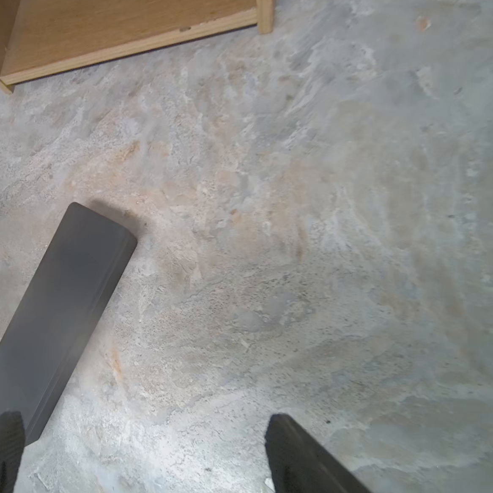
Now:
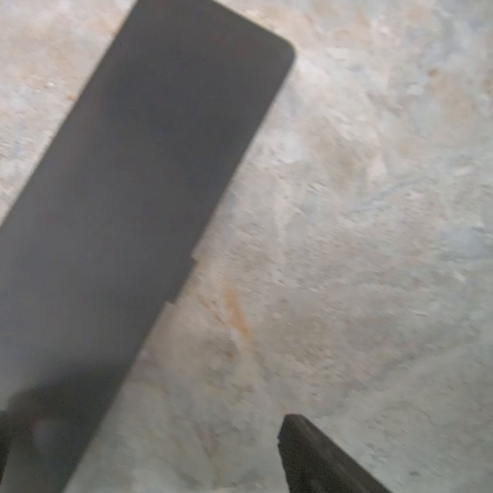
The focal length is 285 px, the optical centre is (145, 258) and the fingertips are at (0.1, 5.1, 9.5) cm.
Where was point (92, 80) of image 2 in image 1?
[47, 252]
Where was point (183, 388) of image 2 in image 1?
[89, 400]
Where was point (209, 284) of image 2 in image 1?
[104, 344]
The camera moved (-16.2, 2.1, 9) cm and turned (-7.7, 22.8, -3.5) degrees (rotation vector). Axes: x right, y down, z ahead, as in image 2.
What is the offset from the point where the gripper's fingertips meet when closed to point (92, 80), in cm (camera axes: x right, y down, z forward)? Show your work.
In image 1: (47, 252)
Lens distortion: small
With the camera's turn undone = (47, 252) rotated by (7.7, -22.8, 3.5) degrees = (-111, 194)
Disparity in x = -111 − 92 = -203 px
Pixels from centre = -111 − 145 = -256 px
Depth = (focal length × move right − pixels from centre × move ahead) ÷ disparity = (285 × (-16.2) − (-256) × 9) ÷ (-203) = (-4617 − (-2304)) ÷ (-203) = -2313 ÷ (-203) = 11.4 cm
Right of the camera ≈ -2.1 cm
Down from the camera ≈ -6.7 cm
Offset = (right, down, depth) − fingertips = (-2.1, -6.7, 11.4) − (0.1, 5.1, 9.5) = (-2.2, -11.8, 1.9) cm
Would closing now pinch that exact spot? no
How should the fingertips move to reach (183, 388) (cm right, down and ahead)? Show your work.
In image 1: (89, 400)
Lens distortion: small
With the camera's turn undone = (89, 400) rotated by (7.7, -22.8, 3.5) degrees = (-48, 368)
Disparity in x = -48 − 183 = -231 px
Pixels from centre = -48 − 145 = -193 px
Depth = (focal length × move right − pixels from centre × move ahead) ÷ disparity = (285 × (-16.2) − (-193) × 9) ÷ (-231) = (-4617 − (-1737)) ÷ (-231) = -2880 ÷ (-231) = 12.5 cm
Right of the camera ≈ 1.7 cm
Down from the camera ≈ 5.3 cm
Offset = (right, down, depth) − fingertips = (1.7, 5.3, 12.5) − (0.1, 5.1, 9.5) = (1.6, 0.2, 3.0) cm
Would closing now pinch that exact spot? no
